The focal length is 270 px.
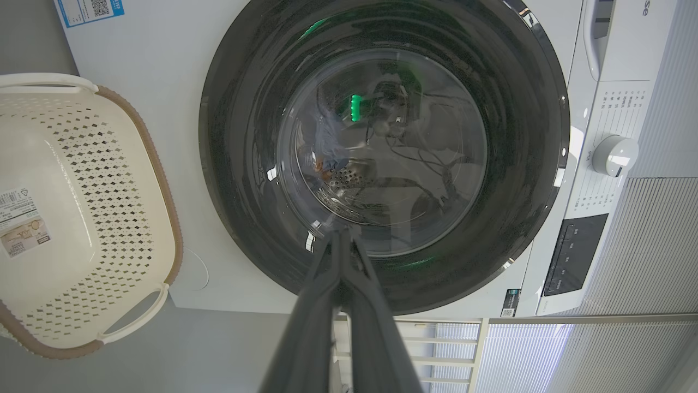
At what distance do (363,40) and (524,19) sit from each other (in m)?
0.16

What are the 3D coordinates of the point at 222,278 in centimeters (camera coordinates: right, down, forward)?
(-22.1, 16.1, 47.0)

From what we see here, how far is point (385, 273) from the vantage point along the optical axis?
386mm

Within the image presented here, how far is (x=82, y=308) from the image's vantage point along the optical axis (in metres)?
0.32

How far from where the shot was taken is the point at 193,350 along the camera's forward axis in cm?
58.6

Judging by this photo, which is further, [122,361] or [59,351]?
[122,361]

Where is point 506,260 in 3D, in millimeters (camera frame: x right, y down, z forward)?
(206, 92, 336)

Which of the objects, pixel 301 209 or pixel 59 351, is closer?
pixel 59 351

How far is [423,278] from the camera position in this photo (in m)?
0.37

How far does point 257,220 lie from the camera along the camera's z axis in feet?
1.16

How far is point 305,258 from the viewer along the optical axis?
38.7 cm

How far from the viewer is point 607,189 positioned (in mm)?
333

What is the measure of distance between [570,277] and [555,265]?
0.04 m

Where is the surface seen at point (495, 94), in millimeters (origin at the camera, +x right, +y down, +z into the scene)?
(169, -106, 296)

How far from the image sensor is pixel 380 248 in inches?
15.60

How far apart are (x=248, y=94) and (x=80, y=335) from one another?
32.9cm

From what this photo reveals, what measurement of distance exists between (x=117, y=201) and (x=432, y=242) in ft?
1.50

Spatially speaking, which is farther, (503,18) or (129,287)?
(129,287)

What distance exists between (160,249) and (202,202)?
0.09 metres

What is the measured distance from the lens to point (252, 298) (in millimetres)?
480

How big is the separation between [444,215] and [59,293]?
20.73 inches
